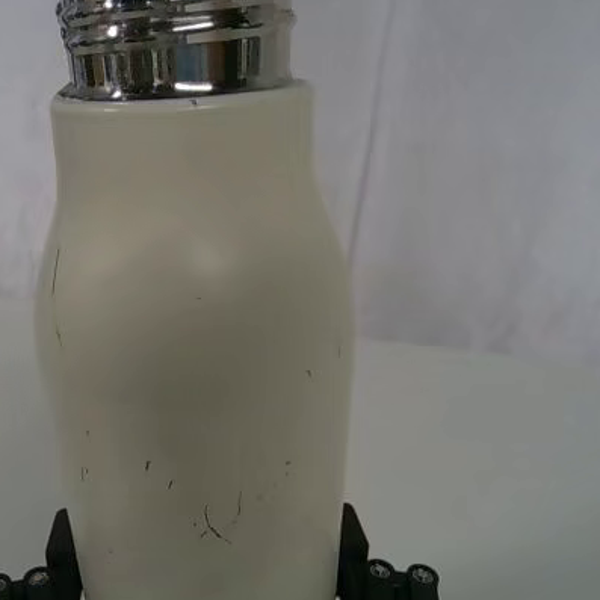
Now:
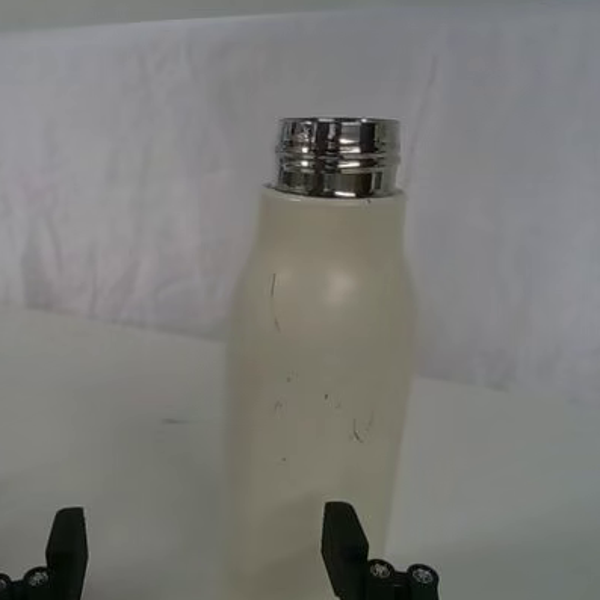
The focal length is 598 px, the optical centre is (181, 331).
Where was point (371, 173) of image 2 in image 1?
[237, 39]
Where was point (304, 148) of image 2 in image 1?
[107, 0]
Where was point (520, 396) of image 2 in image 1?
[524, 361]
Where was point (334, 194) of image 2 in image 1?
[173, 89]
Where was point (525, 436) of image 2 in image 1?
[532, 414]
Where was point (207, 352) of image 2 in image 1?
hidden
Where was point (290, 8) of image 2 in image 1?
out of view
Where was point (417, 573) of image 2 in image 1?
on the gripper
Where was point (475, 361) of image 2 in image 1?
[468, 320]
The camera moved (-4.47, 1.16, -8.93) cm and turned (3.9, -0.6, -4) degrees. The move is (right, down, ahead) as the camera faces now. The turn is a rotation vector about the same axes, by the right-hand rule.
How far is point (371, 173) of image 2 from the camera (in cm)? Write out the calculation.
In image 1: (237, 39)
Lens distortion: small
With the camera's turn undone = (237, 39) rotated by (-3.9, 0.6, 4) degrees = (260, 92)
Disparity in x = 260 - 371 = -111 px
Pixels from centre = 260 - 181 = 79 px
Depth = (focal length · move right - pixels from centre · move ahead) / disparity = (598 · (-4.47) - 79 · (-8.93)) / (-111) = (-2673.06 - (-705.47)) / (-111) = -1967.59 / (-111) = 17.7 cm
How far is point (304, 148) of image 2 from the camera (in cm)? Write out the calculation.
In image 1: (107, 0)
Lens distortion: small
With the camera's turn undone = (107, 0) rotated by (-3.9, 0.6, 4) degrees = (137, 48)
Disparity in x = 137 - 304 = -167 px
Pixels from centre = 137 - 181 = -44 px
Depth = (focal length · move right - pixels from centre · move ahead) / disparity = (598 · (-4.47) - (-44) · (-8.93)) / (-167) = (-2673.06 - 392.92) / (-167) = -3065.98 / (-167) = 18.4 cm
